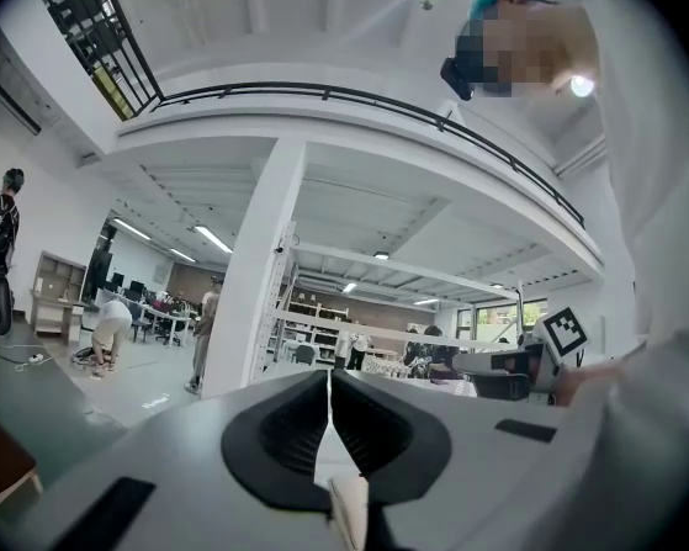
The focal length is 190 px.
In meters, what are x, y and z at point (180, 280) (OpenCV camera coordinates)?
(-4.416, 0.103, 3.959)

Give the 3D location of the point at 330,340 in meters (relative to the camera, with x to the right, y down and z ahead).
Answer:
(-0.379, 1.909, 5.227)

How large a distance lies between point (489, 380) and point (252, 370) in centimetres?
105.0

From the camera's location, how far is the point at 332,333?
205.09 inches

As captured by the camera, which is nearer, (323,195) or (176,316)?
(323,195)

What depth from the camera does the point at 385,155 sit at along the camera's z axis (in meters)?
1.235

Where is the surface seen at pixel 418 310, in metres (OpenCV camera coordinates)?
(2.025, 0.928, 4.905)

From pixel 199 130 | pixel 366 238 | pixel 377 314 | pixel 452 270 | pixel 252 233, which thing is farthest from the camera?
pixel 377 314

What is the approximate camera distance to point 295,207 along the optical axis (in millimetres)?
2478

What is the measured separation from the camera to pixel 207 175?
186.1 cm

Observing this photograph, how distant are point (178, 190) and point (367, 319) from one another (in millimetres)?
4771

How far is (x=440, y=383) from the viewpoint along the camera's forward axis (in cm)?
144.4

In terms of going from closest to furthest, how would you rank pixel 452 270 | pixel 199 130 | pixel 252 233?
1. pixel 252 233
2. pixel 199 130
3. pixel 452 270

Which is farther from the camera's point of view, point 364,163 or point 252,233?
point 364,163

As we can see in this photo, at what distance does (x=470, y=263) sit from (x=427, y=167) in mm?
2800

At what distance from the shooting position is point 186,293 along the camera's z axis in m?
3.909

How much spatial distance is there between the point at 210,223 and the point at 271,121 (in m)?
2.937

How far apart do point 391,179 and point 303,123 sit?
83.1cm

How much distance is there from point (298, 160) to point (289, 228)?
485mm

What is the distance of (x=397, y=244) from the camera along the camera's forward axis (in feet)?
9.633

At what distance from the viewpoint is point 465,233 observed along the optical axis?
8.026 ft

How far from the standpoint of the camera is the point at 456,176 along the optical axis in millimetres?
1316
